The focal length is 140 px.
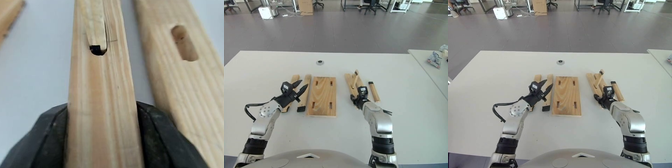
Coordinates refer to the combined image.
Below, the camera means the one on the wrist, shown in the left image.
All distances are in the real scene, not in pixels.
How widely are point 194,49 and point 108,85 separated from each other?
0.068 m

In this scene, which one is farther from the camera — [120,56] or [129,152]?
[120,56]

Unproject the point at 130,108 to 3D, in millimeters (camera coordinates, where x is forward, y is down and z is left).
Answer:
(82, 15, -11)

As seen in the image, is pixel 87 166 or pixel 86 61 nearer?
pixel 87 166

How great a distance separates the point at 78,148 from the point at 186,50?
10.0 cm

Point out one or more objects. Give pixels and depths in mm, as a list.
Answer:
- leg (100, 120): 79 mm

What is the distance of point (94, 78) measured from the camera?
0.302 ft

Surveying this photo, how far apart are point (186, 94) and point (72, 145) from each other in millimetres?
73

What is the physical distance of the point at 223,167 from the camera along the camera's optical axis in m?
0.071

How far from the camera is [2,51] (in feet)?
0.458

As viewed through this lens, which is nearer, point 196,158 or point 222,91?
point 196,158

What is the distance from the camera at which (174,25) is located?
0.115m

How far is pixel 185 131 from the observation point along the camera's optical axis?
0.079 m

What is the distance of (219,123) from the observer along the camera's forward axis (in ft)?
0.264

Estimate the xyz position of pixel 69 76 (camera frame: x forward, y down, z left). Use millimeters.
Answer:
(94, -5, 28)

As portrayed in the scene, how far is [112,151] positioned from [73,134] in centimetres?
2.3

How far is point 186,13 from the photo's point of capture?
0.398 ft

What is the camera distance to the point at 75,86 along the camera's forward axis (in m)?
0.090
